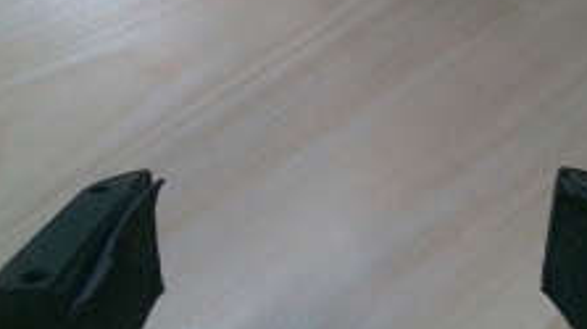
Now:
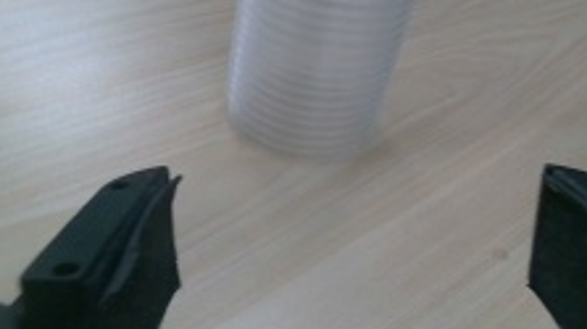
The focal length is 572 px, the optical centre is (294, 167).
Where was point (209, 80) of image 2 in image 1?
out of view
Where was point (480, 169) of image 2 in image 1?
out of view
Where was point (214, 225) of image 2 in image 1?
[274, 56]
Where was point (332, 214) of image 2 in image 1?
[403, 38]
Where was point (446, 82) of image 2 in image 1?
out of view
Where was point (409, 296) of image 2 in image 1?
[494, 118]
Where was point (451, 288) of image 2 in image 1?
[541, 108]
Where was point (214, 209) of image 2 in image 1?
[272, 40]
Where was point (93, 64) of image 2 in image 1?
out of view
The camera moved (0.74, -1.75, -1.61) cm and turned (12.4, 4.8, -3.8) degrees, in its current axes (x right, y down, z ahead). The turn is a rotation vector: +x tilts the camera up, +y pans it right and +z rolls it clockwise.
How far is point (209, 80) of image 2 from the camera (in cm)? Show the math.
Same point in image 1: out of view, so can't triangulate
Depth ~ 28.0 cm
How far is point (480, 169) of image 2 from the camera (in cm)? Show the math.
Same point in image 1: out of view, so can't triangulate
Depth ~ 26.3 cm
